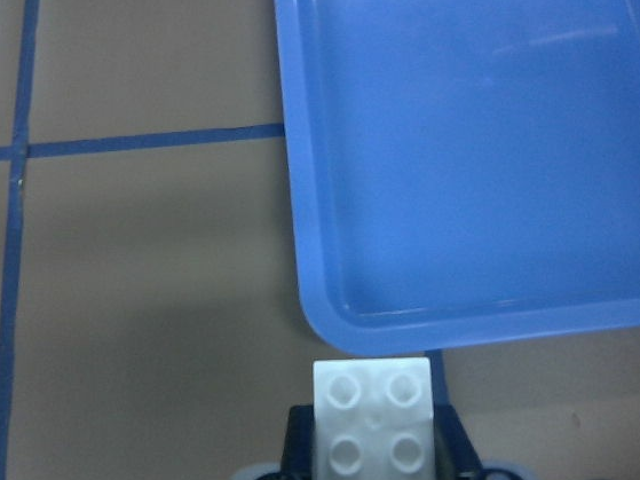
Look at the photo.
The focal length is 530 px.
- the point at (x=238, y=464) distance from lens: 28.0 centimetres.
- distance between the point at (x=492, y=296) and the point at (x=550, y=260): 4.1 centimetres.
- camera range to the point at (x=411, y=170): 32.8 centimetres.
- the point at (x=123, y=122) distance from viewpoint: 34.1 centimetres.
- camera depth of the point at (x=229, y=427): 28.6 centimetres.
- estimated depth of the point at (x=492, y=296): 30.4 centimetres.
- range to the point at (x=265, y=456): 28.1 centimetres.
